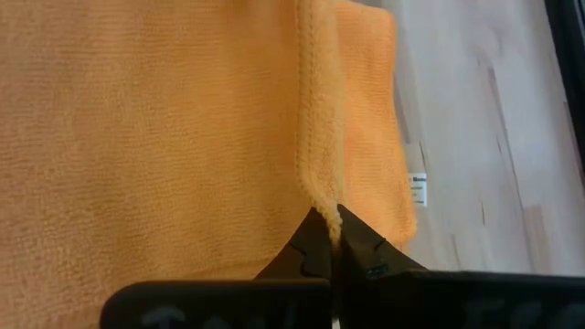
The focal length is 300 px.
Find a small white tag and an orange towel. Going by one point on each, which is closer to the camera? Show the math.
Small white tag: pixel (417, 178), depth ≈ 18.7 cm
Orange towel: pixel (181, 103), depth ≈ 13.2 cm
Comparison: 13.2 < 18.7
Answer: orange towel
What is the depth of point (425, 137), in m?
0.195
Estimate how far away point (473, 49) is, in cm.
22.8
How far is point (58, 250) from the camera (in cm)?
10.9
